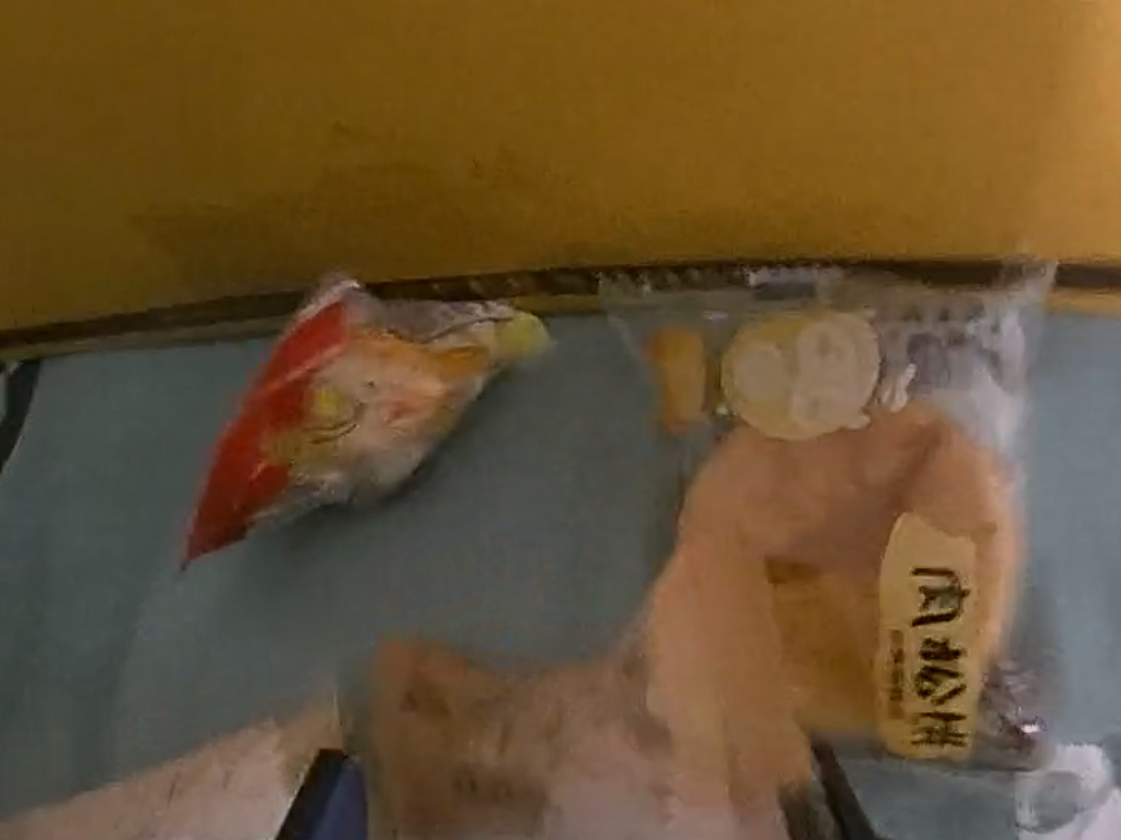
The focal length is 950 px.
1. Against the yellow label located at (900, 573), is the red-and-white packet located at (346, 427) positioned right or left in this shot?
Left
2. To reach the yellow label located at (900, 573), which vertical direction in the picture must the red-and-white packet located at (346, 427) travel?
Down
